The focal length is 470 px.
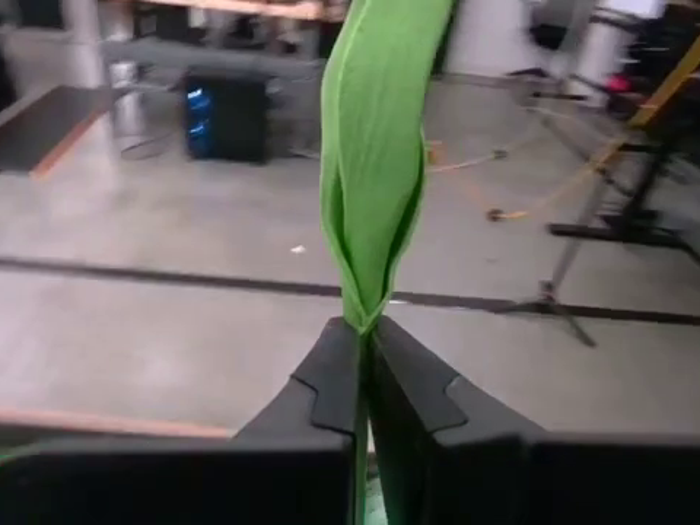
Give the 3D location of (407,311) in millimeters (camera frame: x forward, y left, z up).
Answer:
(1889, -223, -192)

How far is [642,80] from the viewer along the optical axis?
6.094 feet

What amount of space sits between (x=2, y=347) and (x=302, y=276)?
1081mm

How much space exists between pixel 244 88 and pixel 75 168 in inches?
39.41

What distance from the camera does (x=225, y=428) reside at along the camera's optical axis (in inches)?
52.75

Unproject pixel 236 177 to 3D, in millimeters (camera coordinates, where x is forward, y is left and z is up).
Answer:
(2593, 633, 475)

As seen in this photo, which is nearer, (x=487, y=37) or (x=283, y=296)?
(x=283, y=296)

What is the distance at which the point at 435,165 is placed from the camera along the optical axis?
308.2 cm

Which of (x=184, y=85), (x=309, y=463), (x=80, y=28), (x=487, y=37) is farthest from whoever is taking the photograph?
(x=487, y=37)

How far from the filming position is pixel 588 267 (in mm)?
2341

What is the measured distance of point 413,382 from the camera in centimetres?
7.3

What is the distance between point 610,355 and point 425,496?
206.4 centimetres

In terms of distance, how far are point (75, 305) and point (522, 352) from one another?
64.68 inches

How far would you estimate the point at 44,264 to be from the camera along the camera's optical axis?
1.777 meters

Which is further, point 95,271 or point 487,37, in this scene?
point 487,37

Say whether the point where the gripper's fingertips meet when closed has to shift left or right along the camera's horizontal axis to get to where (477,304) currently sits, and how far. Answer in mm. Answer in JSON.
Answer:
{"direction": "right", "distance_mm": 519}

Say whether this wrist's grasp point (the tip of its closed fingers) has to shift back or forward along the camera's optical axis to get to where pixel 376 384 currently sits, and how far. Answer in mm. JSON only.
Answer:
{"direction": "back", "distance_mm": 25}

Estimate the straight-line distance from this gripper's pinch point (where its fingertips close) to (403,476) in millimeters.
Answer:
40

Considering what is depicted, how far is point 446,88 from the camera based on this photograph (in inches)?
179.52

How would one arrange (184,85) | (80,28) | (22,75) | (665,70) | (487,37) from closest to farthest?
1. (665,70)
2. (184,85)
3. (22,75)
4. (80,28)
5. (487,37)

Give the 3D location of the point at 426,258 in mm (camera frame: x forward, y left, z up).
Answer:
(2208, -347, 18)

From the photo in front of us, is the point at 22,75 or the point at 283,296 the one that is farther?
the point at 22,75

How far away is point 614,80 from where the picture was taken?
2.099 meters

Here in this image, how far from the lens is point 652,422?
1.613 metres

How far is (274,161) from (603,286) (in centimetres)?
185.0

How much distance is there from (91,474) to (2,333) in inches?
72.83

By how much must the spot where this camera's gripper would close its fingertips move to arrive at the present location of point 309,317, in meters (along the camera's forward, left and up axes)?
(1.668, 0.157, -0.187)
